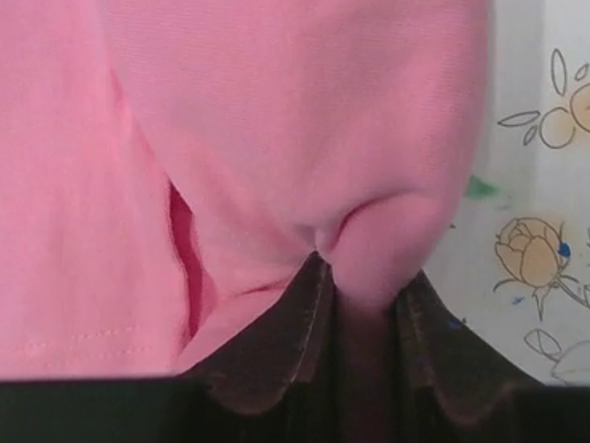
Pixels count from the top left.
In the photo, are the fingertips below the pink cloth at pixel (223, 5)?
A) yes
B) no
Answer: A)
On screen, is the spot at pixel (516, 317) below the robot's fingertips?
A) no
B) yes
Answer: B)
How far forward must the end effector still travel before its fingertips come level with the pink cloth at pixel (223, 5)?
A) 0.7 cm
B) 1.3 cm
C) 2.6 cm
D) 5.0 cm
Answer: C)
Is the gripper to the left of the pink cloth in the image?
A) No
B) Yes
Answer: A)
